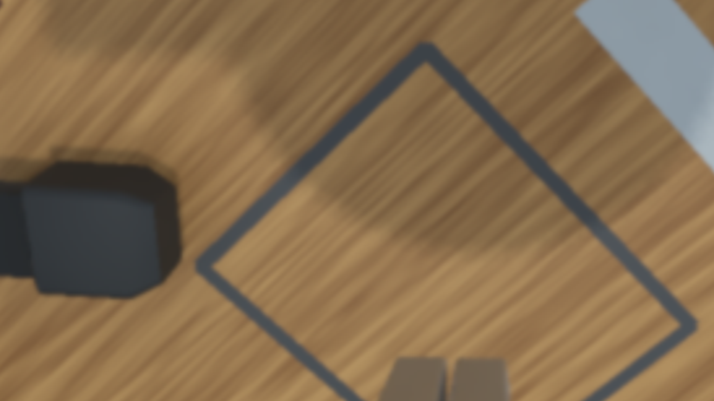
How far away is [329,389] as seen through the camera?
9.11 inches

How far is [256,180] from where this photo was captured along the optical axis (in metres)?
0.216

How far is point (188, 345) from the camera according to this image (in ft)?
0.764

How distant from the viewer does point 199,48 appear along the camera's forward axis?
8.21 inches

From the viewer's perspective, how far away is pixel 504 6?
0.641ft

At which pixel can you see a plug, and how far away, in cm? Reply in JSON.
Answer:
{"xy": [74, 230], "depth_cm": 20.6}

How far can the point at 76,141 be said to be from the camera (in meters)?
0.220

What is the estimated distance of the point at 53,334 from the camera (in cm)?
23.7

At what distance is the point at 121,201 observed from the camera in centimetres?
20.3
